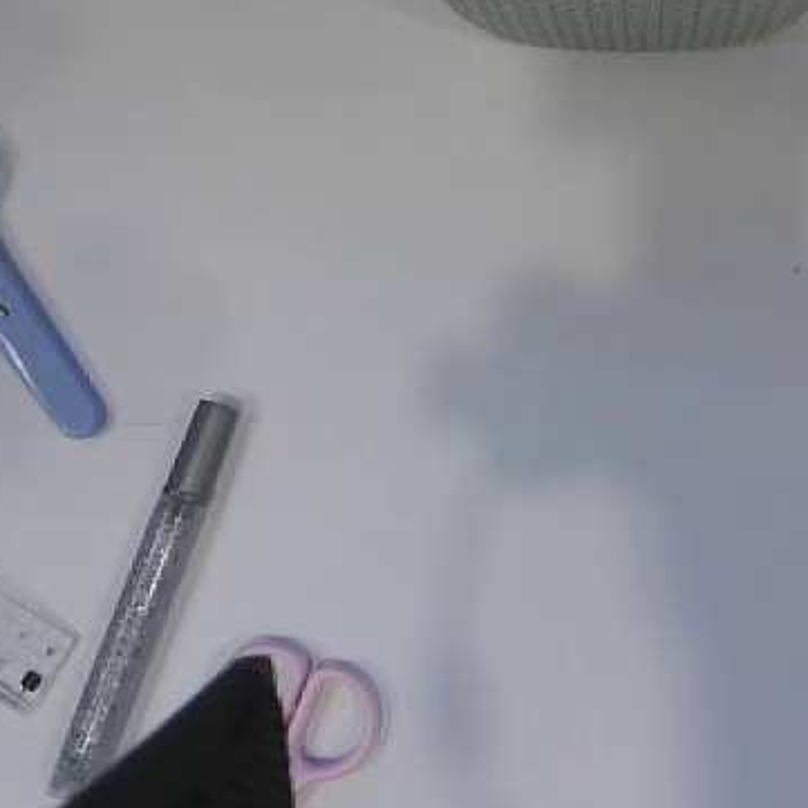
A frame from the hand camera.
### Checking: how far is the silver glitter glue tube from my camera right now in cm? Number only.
35

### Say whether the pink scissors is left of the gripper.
Yes.

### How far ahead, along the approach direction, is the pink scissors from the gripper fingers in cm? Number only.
19

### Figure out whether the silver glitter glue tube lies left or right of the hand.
left

